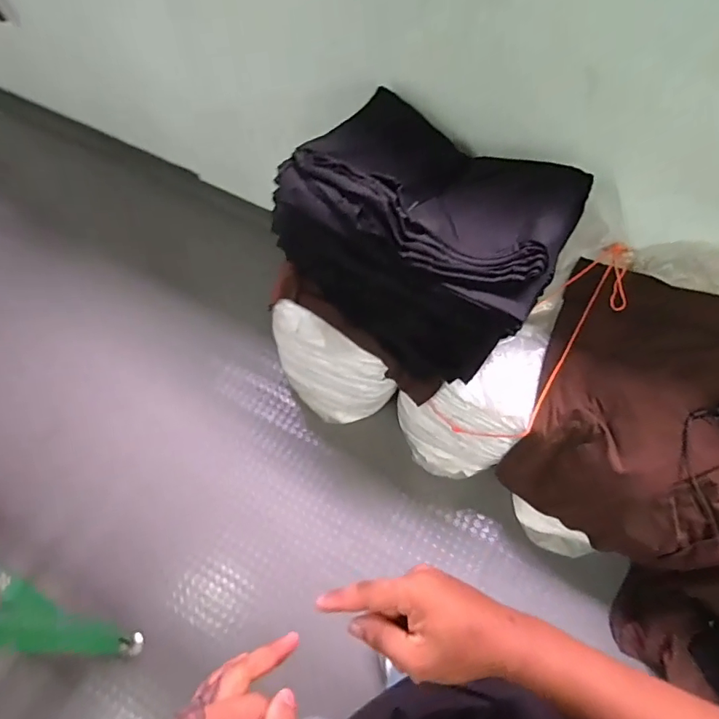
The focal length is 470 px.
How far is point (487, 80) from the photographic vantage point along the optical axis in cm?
98.7

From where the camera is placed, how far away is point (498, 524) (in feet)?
4.691

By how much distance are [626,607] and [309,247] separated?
1250 mm

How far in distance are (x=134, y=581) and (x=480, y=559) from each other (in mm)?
993

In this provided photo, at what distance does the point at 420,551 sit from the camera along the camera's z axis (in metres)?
1.381

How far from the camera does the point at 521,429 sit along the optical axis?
104.5cm

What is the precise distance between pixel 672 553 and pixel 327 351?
935 mm

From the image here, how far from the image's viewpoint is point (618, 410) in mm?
1023

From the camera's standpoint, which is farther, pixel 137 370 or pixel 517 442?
pixel 137 370

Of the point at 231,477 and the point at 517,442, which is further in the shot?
the point at 231,477

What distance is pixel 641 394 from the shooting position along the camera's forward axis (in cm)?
101.7

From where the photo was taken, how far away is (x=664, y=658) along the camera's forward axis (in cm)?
116.1

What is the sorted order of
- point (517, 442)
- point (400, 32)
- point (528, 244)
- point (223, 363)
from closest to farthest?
point (528, 244) → point (400, 32) → point (517, 442) → point (223, 363)

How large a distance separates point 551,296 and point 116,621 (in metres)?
1.433

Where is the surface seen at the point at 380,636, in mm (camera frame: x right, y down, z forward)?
(17, 224, 381)

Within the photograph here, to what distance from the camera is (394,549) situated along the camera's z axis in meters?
1.389

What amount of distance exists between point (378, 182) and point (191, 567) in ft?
3.880

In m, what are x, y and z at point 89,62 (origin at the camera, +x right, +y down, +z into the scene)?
(-0.960, -1.053, 1.675)

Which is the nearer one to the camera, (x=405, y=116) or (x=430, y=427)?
(x=405, y=116)

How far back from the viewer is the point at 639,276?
1046 mm

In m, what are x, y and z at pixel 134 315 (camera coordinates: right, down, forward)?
(-0.874, -0.171, 1.838)

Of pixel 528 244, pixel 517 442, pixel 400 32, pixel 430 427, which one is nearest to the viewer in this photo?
pixel 528 244

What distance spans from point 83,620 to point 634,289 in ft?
5.333
